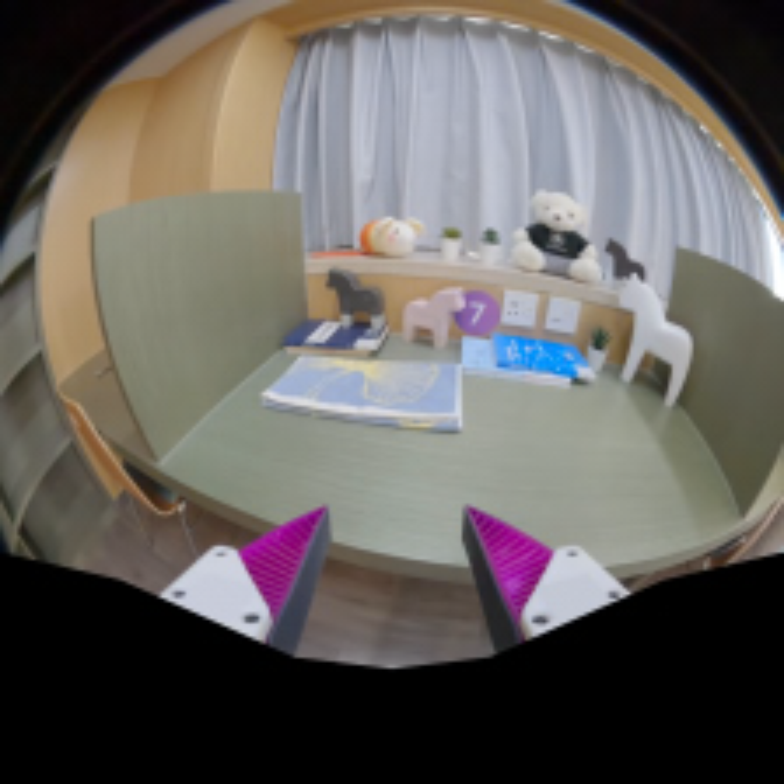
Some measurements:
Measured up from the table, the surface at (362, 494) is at 0.0cm.
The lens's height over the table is 30.0cm.
